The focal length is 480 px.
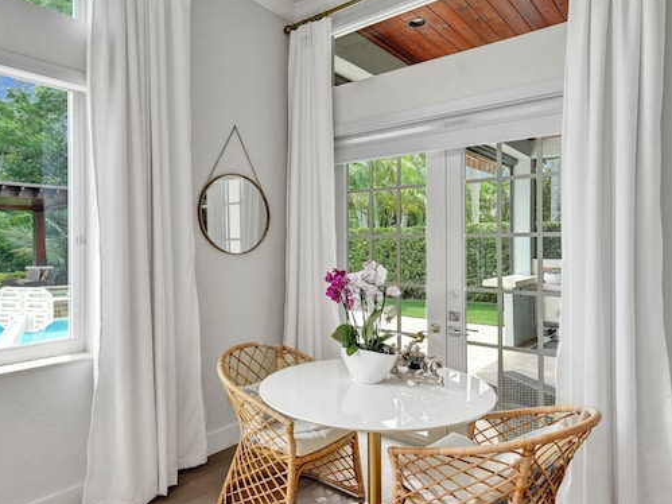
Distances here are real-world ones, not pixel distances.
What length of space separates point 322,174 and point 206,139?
75 cm

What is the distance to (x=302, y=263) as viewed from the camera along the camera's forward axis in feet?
10.3

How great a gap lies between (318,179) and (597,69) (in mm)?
1621

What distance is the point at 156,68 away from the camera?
242cm

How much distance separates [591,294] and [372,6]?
210cm

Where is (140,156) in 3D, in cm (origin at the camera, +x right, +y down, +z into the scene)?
(-96, -47, 231)

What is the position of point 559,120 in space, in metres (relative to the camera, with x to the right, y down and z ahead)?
(1.09, -0.64, 2.40)

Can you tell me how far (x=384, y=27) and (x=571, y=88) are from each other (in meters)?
1.30

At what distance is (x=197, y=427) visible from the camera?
8.53 feet

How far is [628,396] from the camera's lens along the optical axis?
79.4 inches

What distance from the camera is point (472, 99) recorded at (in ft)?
8.63

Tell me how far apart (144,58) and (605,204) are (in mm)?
2291

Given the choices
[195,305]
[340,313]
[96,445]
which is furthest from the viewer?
[340,313]

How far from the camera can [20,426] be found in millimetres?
2028

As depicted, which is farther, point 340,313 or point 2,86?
point 340,313

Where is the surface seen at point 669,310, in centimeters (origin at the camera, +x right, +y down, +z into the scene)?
(143, 25, 211)

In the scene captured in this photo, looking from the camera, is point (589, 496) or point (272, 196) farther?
point (272, 196)

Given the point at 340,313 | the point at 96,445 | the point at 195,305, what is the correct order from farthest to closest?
the point at 340,313 > the point at 195,305 > the point at 96,445

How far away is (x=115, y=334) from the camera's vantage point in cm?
220

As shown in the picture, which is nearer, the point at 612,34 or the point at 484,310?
the point at 612,34

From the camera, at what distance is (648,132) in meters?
2.04

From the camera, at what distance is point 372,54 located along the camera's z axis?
308 cm

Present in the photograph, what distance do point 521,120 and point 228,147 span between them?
1.69m
